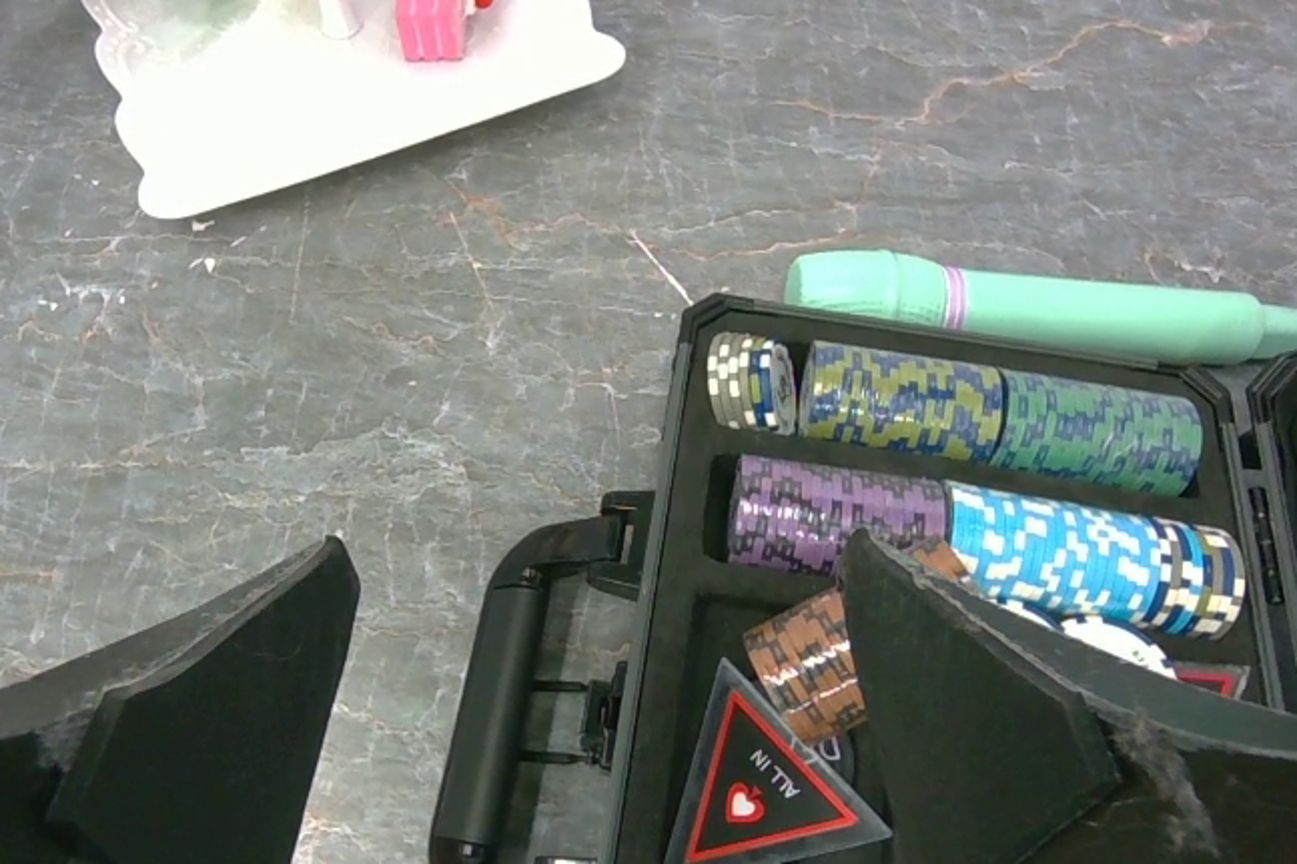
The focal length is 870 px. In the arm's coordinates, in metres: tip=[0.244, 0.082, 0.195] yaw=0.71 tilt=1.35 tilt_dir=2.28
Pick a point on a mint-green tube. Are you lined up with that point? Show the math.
Mint-green tube: at (1167, 325)
Where the gripper would land if lowered vertically: (599, 712)
Error right in the picture ≈ 0.238 m
Error up in the picture ≈ 0.162 m
Picture right, in the arm's axes = (cos(yaw), sin(yaw)) = (cos(0.71), sin(0.71)) = (0.758, 0.652)
Picture up, in the arm's axes = (-sin(yaw), cos(yaw)) = (-0.652, 0.758)
Move = error right × picture right + error up × picture up = 0.238 × (0.758, 0.652) + 0.162 × (-0.652, 0.758) = (0.075, 0.278) m
New position = tip + move = (0.244, 0.082) + (0.075, 0.278) = (0.319, 0.360) m
Distance to move = √(0.075² + 0.278²) = 0.288 m
Lined up (within 0.02 m)? 0.288 ≥ 0.02, so no
